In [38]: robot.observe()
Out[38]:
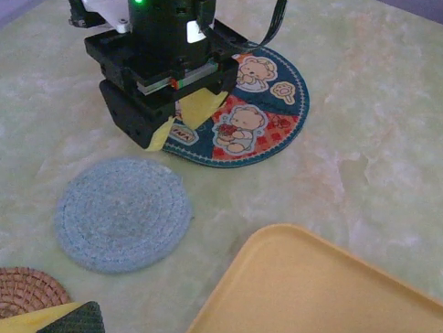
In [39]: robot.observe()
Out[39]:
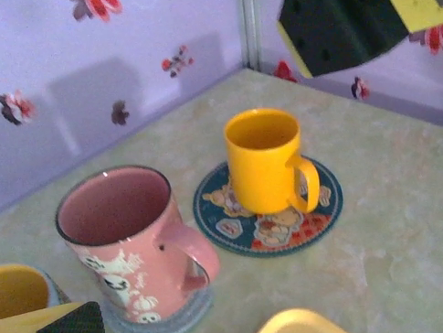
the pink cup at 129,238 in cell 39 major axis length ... 13.7cm
